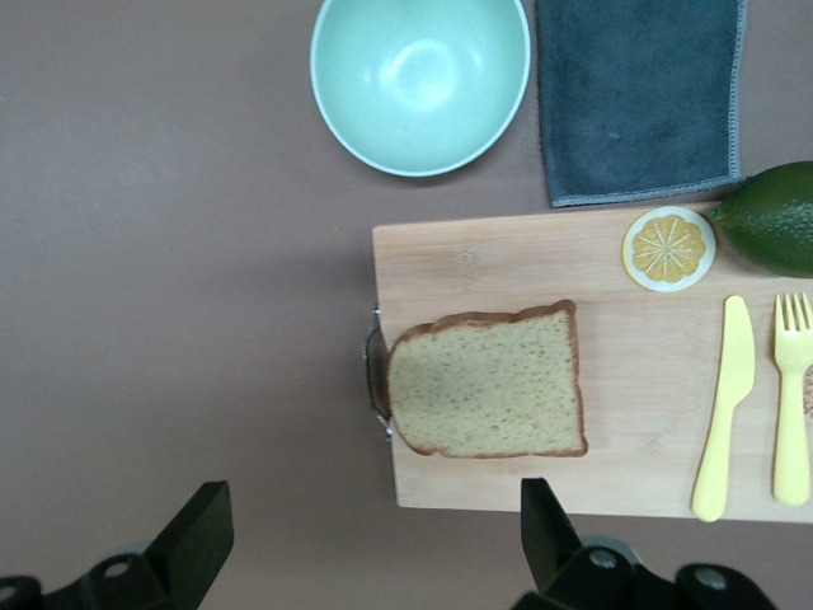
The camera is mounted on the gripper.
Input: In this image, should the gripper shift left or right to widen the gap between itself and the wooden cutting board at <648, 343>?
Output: left
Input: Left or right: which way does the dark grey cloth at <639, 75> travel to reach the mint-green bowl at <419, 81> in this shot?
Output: left
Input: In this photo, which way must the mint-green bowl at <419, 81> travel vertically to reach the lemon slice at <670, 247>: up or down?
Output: down
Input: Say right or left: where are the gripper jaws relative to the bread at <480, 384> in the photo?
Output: left
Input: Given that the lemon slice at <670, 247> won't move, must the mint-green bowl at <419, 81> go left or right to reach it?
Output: right
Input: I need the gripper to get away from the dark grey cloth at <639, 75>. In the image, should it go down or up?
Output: down
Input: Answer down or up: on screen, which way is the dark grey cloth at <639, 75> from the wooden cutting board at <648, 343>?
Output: up
